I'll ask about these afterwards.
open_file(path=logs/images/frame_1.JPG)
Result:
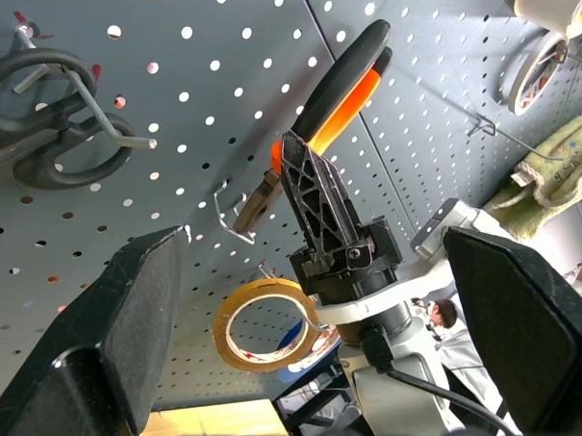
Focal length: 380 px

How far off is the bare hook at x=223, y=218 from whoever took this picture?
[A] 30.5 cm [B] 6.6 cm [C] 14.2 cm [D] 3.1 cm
[A]
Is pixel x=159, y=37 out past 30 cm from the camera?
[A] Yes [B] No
[B]
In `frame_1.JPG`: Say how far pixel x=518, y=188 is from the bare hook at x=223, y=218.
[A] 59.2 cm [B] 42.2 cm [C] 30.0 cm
[A]
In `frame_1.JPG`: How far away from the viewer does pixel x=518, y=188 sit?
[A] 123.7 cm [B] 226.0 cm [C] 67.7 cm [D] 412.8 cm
[C]
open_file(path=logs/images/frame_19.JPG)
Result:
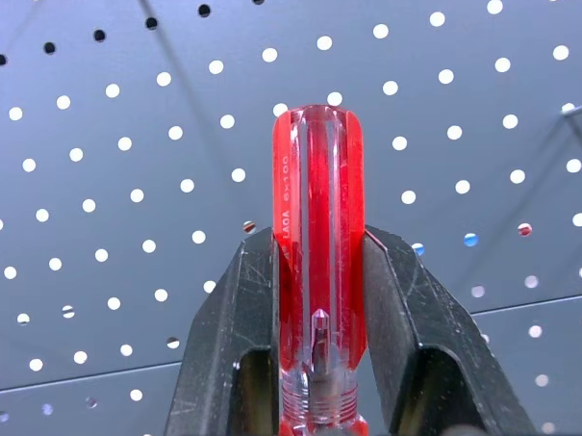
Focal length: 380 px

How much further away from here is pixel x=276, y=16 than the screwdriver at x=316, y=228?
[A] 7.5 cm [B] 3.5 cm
[A]
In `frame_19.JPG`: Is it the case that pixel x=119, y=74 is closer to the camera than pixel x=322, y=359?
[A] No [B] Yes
[A]
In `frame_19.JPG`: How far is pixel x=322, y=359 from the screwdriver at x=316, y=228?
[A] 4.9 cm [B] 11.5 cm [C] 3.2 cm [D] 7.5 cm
[C]
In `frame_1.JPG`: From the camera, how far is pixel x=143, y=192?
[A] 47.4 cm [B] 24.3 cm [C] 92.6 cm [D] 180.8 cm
[B]
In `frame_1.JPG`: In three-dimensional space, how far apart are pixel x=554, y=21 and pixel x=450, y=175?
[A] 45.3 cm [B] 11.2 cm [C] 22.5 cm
[C]
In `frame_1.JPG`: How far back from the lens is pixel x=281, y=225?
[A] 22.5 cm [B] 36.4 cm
[B]
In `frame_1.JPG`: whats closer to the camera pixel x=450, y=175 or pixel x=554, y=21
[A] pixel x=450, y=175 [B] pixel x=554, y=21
[B]
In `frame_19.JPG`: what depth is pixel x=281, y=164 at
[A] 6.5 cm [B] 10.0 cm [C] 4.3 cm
[B]
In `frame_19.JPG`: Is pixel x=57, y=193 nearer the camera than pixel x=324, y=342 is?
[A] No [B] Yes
[A]
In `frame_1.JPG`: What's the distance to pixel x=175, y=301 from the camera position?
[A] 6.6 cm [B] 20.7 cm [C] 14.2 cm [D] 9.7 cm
[D]
